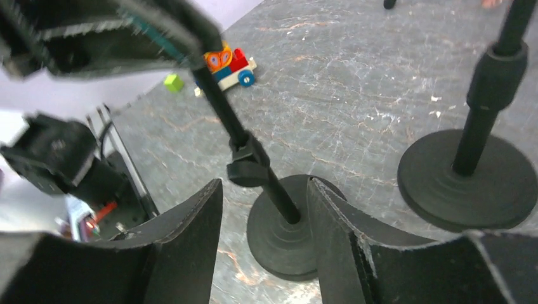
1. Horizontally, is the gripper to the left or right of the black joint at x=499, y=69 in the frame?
left
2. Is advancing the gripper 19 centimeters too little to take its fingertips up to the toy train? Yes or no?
yes
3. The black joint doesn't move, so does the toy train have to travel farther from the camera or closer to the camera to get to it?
closer
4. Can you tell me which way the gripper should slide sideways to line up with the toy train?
left
